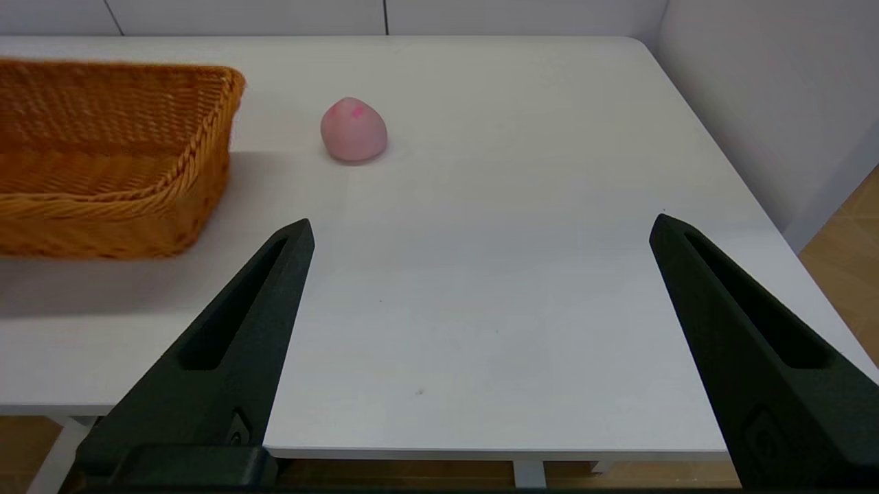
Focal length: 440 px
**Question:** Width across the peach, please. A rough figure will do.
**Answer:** About 0.06 m, judging by the image.

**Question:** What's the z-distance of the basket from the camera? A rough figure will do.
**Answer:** That's 0.43 m.

